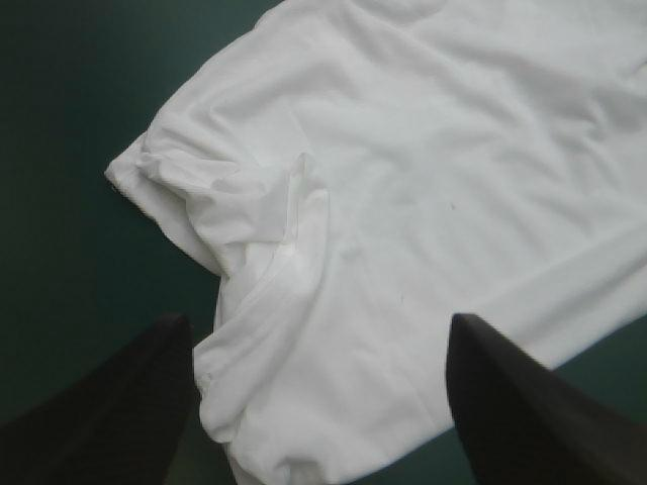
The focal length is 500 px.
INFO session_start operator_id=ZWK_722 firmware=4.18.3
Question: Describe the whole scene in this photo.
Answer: A crumpled piece of white fabric, which looks like a garment, lies on a dark green surface, with folds bunched up towards the left. Two dark, blurry gripper fingers reach in from the bottom left and bottom right corners.

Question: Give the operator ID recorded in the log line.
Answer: ZWK_722

Question: Where along the depth axis is the surface at (221, 149), counting from the camera in cm?
Answer: 30.0 centimeters

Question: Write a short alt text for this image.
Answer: Rumpled white cloth on a dark green surface, seen between two dark gripper fingers.

Question: Along the viewing direction, how far away is the T-shirt at (425, 181) in cm?
Answer: 32.0 centimeters

